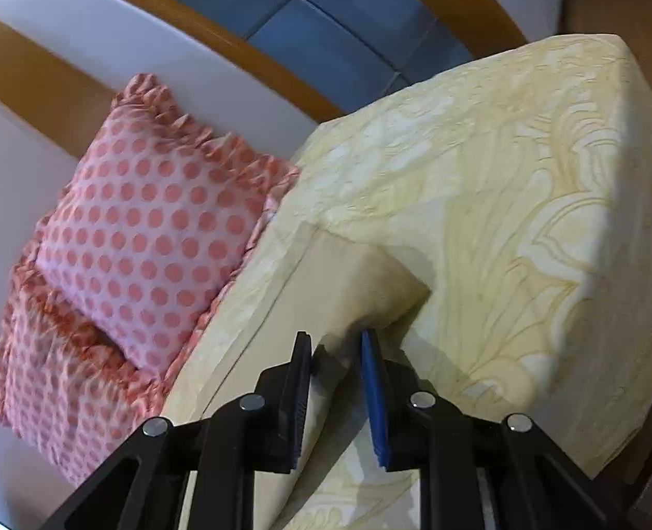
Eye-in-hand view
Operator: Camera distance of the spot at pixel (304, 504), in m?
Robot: Approximately 0.112 meters.
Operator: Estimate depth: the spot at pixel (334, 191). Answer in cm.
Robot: Approximately 28.6 centimeters.
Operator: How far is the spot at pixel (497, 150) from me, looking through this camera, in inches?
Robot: Approximately 5.1 inches.
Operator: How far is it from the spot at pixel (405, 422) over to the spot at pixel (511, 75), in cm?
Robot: Approximately 18.8 centimeters.
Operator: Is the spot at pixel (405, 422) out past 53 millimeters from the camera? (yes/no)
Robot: Yes.
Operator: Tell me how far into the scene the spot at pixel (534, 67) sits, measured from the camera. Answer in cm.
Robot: Approximately 12.5 centimeters.
